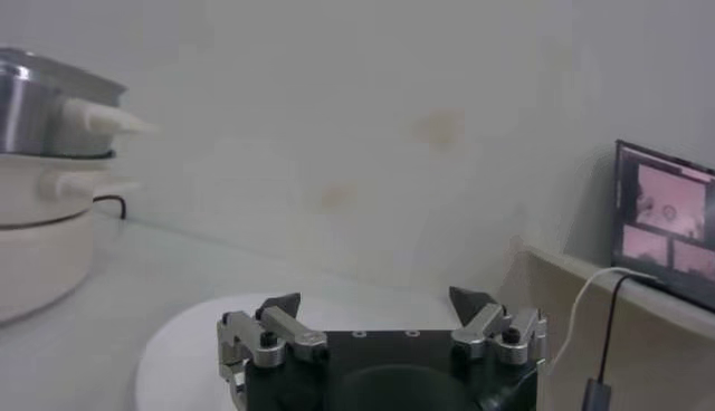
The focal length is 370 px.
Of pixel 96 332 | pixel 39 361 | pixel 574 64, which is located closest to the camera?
pixel 39 361

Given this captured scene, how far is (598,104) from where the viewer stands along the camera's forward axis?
0.73 meters

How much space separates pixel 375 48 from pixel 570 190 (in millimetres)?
483

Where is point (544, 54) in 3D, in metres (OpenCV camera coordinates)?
(0.353, -0.303, 0.699)

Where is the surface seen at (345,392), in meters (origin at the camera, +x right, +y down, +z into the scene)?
(-0.005, 0.063, 0.127)

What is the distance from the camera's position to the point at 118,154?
640 mm

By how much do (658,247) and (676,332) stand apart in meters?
0.32

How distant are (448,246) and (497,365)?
60.5 centimetres

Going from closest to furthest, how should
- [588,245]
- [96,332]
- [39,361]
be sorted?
[39,361], [96,332], [588,245]

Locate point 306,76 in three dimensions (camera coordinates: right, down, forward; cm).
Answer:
(-9.6, -24.3, 65.8)

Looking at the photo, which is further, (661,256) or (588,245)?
(588,245)

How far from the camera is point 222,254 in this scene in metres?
0.63

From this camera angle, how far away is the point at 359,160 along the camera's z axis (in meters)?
0.69

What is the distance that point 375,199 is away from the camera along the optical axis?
70.5cm

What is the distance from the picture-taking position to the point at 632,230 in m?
0.68

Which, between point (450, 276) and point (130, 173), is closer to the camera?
point (130, 173)

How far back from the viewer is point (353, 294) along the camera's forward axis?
2.040 ft

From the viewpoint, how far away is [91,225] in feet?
1.28

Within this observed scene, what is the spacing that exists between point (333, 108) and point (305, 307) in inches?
14.60

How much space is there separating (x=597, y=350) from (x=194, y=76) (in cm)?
77.7

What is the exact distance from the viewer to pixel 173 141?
0.65 meters

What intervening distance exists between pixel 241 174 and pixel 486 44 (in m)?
0.51
